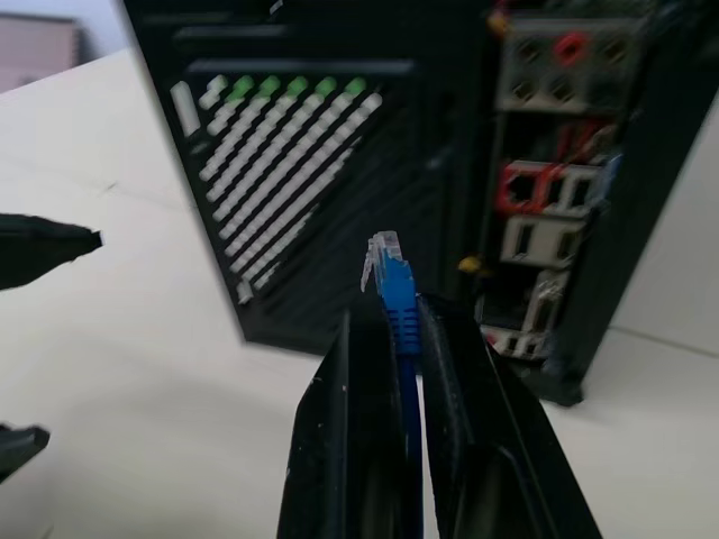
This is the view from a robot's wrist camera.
* **the spot at x=300, y=33 z-depth:** 141 millimetres.
* **lens-to-spot at x=420, y=161 distance:** 160 millimetres.
* **the spot at x=309, y=61 depth estimate:** 146 millimetres.
* **the spot at x=565, y=108 range from camera:** 137 millimetres.
